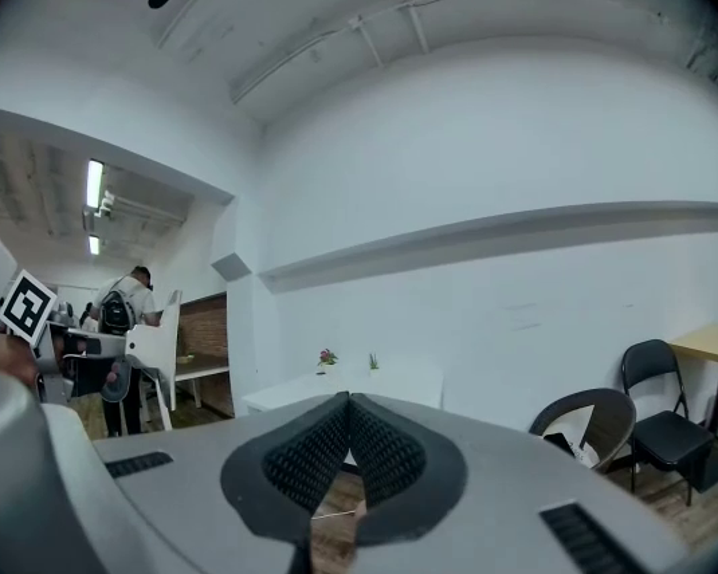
**Question:** Camera-wise, the surface at x=388, y=443 or the surface at x=379, y=318, which is closer?
**Answer:** The surface at x=388, y=443.

**Question:** I'm checking: the surface at x=477, y=293 further than 72 cm from the camera? Reply YES or NO.
**Answer:** YES.

**Question:** Need the farther of the surface at x=216, y=400 and the surface at x=234, y=393 from the camera.
**Answer:** The surface at x=216, y=400.

**Question:** Give the depth of the surface at x=411, y=424 relative to the camera. Report lengths in cm. A rough figure will do.
**Answer:** 7 cm.

**Question:** depth from camera for the surface at x=299, y=327
Report lengths in cm. A rough figure will do.
**Answer:** 149 cm.

**Question:** how far between the surface at x=216, y=400 and the surface at x=411, y=424
Report lengths in cm. A rough figure will do.
**Answer:** 305 cm.

